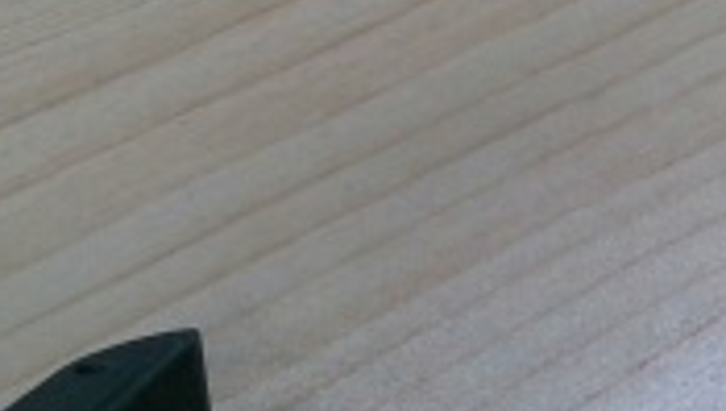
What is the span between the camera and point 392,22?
0.179 metres

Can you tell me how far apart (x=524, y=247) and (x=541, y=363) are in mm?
21

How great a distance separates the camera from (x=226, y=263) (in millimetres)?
158

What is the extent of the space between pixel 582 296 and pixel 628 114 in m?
0.037

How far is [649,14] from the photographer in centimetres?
16.9

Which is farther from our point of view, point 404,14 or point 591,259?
point 404,14

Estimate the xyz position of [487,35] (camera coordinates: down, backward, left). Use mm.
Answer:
(-32, -173, -24)

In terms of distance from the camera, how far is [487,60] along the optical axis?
17.0 centimetres

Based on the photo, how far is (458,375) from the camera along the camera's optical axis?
0.455 feet

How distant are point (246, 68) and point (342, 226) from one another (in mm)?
40

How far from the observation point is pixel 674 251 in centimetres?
14.2

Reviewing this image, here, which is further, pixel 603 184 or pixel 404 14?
pixel 404 14

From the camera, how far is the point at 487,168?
158mm

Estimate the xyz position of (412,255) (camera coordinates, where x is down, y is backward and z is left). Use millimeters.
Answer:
(8, -152, -9)

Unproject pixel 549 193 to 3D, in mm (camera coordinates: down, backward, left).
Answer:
(-2, -153, -32)

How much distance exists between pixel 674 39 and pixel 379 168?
0.197 feet

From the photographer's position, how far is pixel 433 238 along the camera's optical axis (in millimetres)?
153

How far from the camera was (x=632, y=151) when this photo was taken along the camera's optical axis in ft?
0.504

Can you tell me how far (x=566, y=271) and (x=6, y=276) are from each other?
0.094 meters

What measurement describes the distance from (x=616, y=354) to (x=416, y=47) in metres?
0.072

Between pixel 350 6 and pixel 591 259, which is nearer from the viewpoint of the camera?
pixel 591 259
